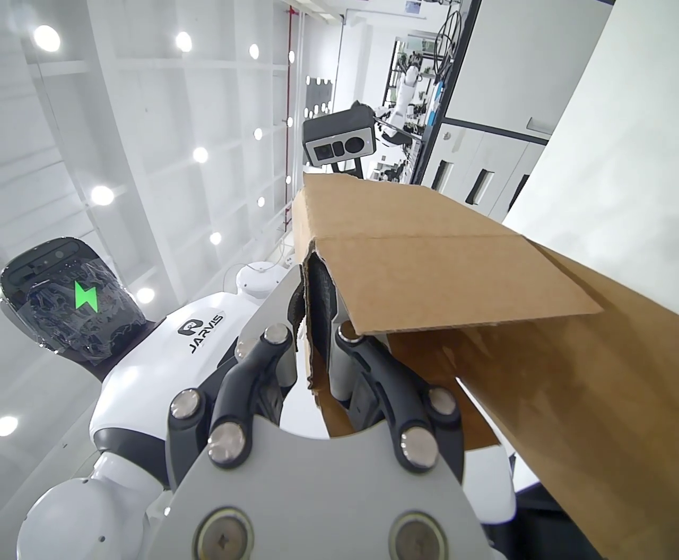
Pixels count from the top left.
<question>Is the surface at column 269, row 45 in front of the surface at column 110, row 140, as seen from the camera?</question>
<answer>No</answer>
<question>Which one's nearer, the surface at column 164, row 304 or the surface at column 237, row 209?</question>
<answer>The surface at column 164, row 304</answer>
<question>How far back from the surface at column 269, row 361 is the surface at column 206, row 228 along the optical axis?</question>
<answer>4.30 metres</answer>
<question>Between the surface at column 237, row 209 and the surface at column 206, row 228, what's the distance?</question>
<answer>0.82 metres</answer>
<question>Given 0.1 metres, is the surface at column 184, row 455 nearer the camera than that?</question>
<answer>Yes</answer>
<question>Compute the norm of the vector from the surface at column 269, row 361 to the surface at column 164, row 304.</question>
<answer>4.77 metres</answer>
